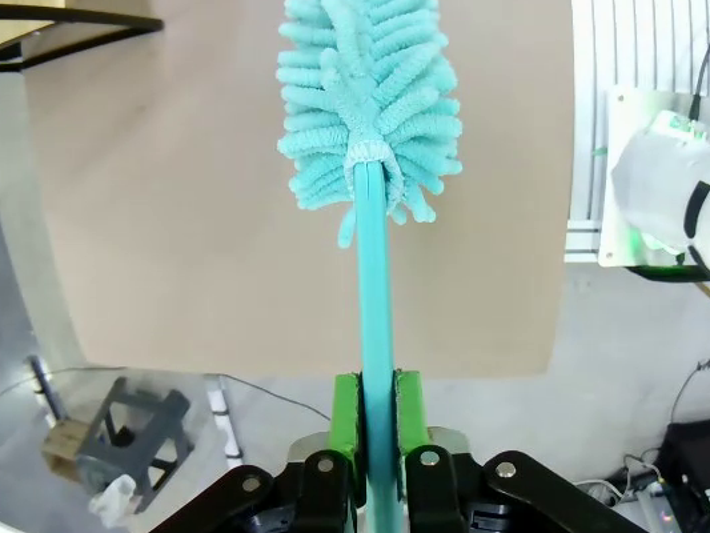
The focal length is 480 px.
What's the camera's distance to the spot at (217, 235)? [inches] Number only. 19.5
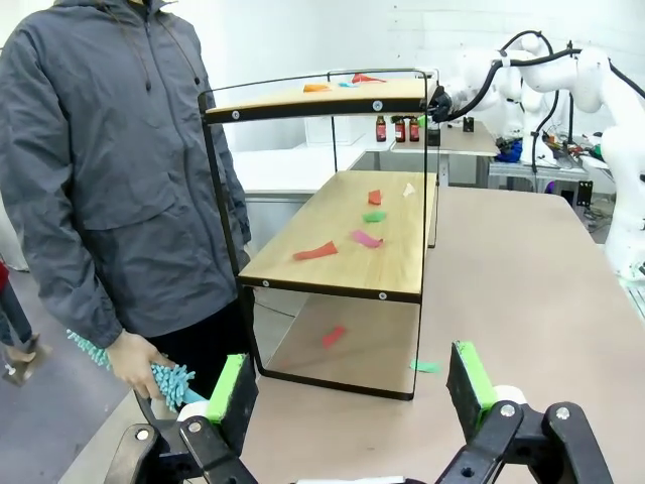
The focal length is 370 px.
What's the camera's distance to the spot at (276, 156)? [inches] Number only. 63.8
